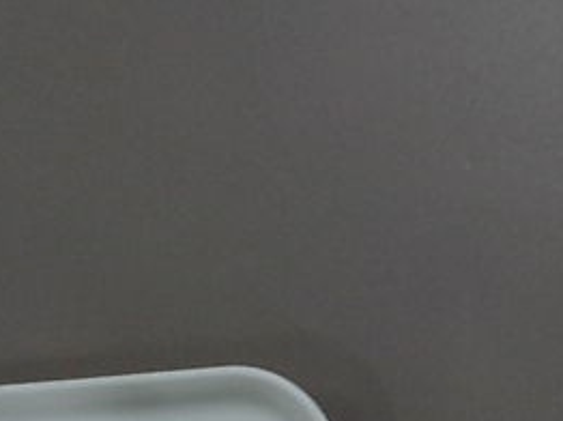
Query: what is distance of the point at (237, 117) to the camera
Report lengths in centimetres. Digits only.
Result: 34.5
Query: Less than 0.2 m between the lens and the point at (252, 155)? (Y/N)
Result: N.
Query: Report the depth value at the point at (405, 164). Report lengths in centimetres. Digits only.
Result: 32.8
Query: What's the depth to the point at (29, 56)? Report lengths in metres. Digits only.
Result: 0.367
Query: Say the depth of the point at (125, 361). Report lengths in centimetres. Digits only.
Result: 33.3
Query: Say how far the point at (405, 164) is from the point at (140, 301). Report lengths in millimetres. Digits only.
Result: 99
